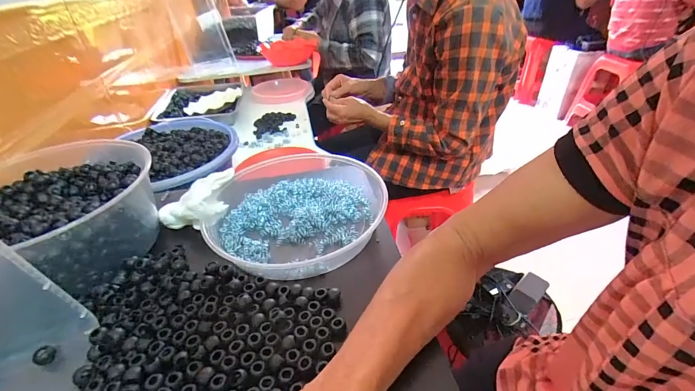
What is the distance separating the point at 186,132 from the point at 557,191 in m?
0.72

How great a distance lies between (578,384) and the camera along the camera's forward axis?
0.24 metres

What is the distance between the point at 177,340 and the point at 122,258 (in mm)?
137

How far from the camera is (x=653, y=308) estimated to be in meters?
0.19

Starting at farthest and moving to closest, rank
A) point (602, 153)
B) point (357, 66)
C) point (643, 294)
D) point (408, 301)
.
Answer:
point (357, 66)
point (408, 301)
point (602, 153)
point (643, 294)

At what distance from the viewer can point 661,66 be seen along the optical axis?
0.20 meters

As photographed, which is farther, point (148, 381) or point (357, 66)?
point (357, 66)

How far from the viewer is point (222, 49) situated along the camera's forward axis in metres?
1.70

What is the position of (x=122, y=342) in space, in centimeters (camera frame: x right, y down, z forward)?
(-20.4, 13.3, 30.2)

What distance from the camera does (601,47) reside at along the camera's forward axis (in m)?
2.18

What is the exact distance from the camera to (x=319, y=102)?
5.000 ft

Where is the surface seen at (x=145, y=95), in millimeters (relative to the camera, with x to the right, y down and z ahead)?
(-712, -352, 1178)

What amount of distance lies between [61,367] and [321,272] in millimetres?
250

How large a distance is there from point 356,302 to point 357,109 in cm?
61.8

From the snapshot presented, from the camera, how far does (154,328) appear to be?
1.027 feet

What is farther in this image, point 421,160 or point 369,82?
point 369,82

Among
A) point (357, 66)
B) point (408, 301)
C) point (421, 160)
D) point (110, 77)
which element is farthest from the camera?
point (357, 66)

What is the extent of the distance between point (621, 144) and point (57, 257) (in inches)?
19.01

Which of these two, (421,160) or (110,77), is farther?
(110,77)

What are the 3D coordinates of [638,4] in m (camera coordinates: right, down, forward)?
(1.540, -1.006, 1.764)

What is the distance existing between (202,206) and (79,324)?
165 mm

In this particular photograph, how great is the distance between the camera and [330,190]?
0.48 m

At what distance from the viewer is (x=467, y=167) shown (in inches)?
34.77
